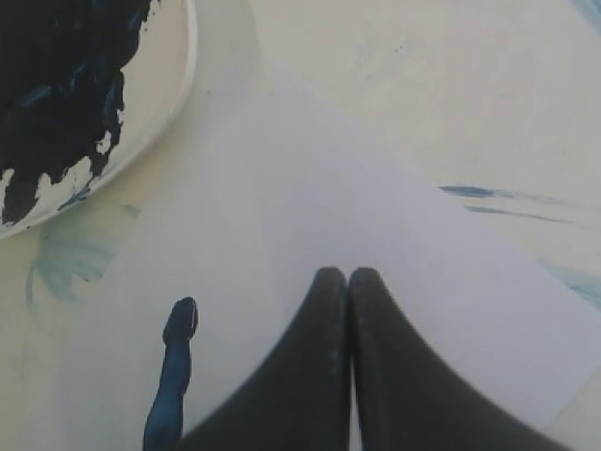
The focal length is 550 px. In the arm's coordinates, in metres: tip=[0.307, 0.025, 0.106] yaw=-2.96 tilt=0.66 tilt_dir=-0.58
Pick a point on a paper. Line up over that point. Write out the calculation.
Paper: at (284, 191)
Spot straight below the gripper: (461, 275)
Gap right in the image ~ -0.079 m
Gap up in the image ~ 0.030 m
Image right, in the arm's axes = (cos(yaw), sin(yaw)) = (cos(-2.96), sin(-2.96)) = (-0.984, -0.181)
Image up, in the arm's axes = (-sin(yaw), cos(yaw)) = (0.181, -0.984)
Move = gap right * image right + gap up * image up = -0.079 * (-0.984, -0.181) + 0.030 * (0.181, -0.984) = (0.083, -0.015) m
New position = tip + move = (0.307, 0.025) + (0.083, -0.015) = (0.390, 0.010) m
Distance to move = sqrt(0.083**2 + (-0.015)**2) = 0.084 m
Lined up before the move (within 0.02 m)? 0.084 >= 0.02, so no
